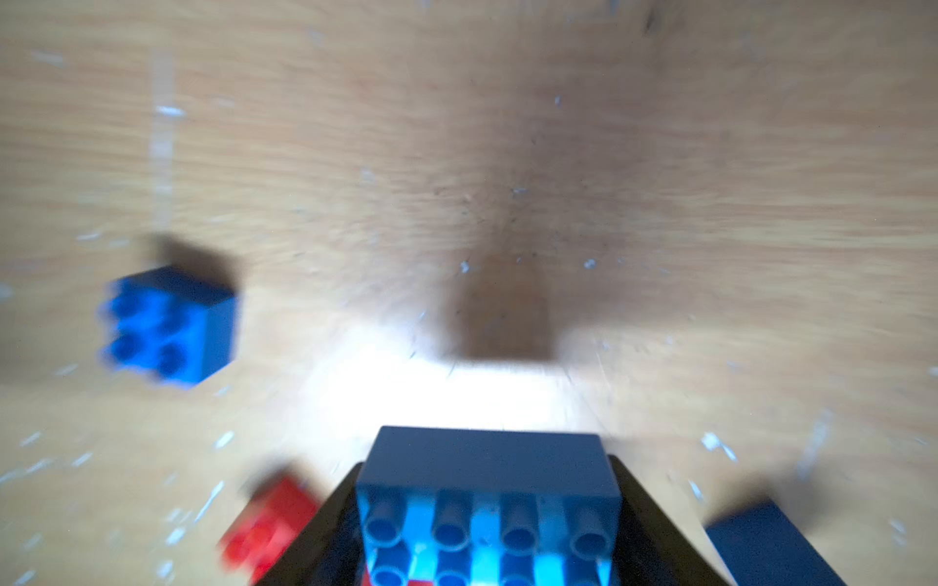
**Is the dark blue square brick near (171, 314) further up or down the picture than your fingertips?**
up

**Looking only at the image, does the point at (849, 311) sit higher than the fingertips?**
yes

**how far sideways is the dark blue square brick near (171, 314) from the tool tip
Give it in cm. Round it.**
11 to the left

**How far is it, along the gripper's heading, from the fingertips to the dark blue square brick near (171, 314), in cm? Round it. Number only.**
4

